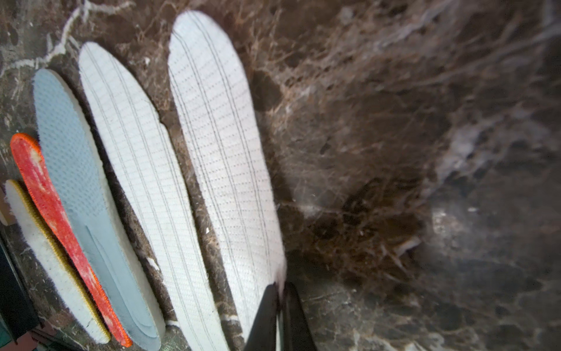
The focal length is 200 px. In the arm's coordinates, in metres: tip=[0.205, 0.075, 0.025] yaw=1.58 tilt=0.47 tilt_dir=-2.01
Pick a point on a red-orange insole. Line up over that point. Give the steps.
Red-orange insole: at (63, 228)
Where the gripper would land: (291, 269)
Gap right in the picture ≈ -0.262 m
Gap up in the picture ≈ -0.032 m, after correcting for the viewing angle (in raw pixels, the point is above the landing spot)
Picture right, in the arm's axes = (cos(yaw), sin(yaw)) = (cos(1.58), sin(1.58)) = (-0.009, 1.000)
Picture up, in the arm's axes = (-sin(yaw), cos(yaw)) = (-1.000, -0.009)
Move = gap right × picture right + gap up × picture up = -0.262 × (-0.009, 1.000) + (-0.032) × (-1.000, -0.009) = (0.034, -0.262) m
New position = tip + move = (0.205, 0.075) + (0.034, -0.262) = (0.239, -0.187) m
Length of the move = √(0.034² + (-0.262)²) = 0.264 m
Lined up to begin with (within 0.02 m)? 0.264 ≥ 0.02, so no
